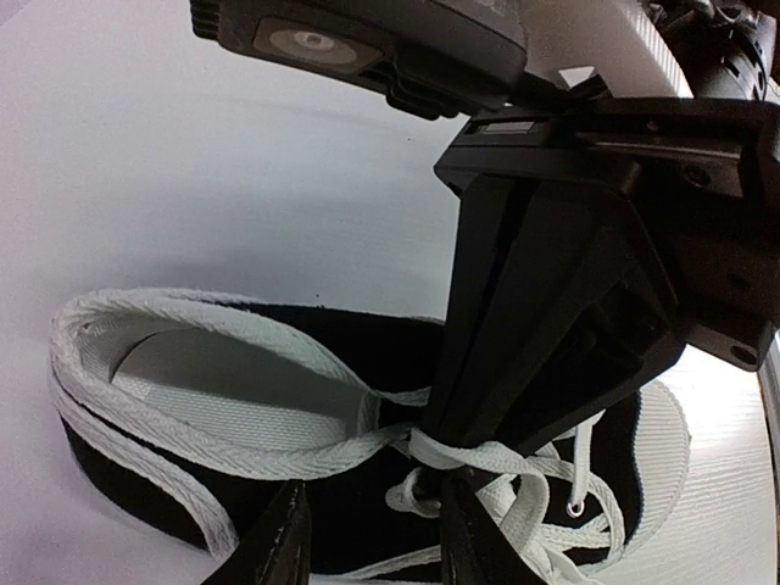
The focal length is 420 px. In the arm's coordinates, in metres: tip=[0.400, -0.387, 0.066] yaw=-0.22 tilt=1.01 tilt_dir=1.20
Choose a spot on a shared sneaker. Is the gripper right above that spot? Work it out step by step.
Shared sneaker: at (199, 399)
Going straight down, the gripper lands at: (372, 500)
Error right in the picture ≈ -0.050 m
Error up in the picture ≈ 0.026 m
Picture right, in the arm's axes = (cos(yaw), sin(yaw)) = (cos(-0.22), sin(-0.22)) = (0.976, -0.218)
Picture up, in the arm's axes = (-sin(yaw), cos(yaw)) = (0.218, 0.976)
Move = error right × picture right + error up × picture up = -0.050 × (0.976, -0.218) + 0.026 × (0.218, 0.976) = (-0.043, 0.036) m
New position = tip + move = (0.400, -0.387) + (-0.043, 0.036) = (0.357, -0.351) m
Length of the move = √((-0.043)² + 0.036²) = 0.056 m
Lined up (within 0.02 m)? 0.056 ≥ 0.02, so no
